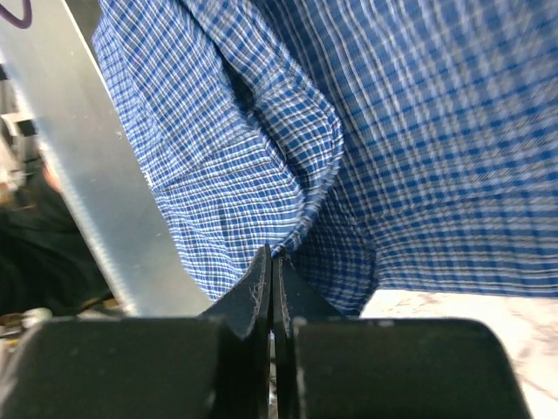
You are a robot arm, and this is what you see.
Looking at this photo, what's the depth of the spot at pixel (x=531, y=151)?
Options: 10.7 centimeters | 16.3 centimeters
10.7 centimeters
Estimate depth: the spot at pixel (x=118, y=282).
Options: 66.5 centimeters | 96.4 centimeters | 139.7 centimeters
66.5 centimeters
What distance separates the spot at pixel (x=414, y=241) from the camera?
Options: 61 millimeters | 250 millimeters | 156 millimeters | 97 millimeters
156 millimeters
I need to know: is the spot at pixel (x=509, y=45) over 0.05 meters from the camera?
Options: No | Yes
Yes
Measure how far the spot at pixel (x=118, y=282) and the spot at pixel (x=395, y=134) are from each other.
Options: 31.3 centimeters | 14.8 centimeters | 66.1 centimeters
66.1 centimeters
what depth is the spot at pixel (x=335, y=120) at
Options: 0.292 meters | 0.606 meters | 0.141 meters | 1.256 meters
0.141 meters
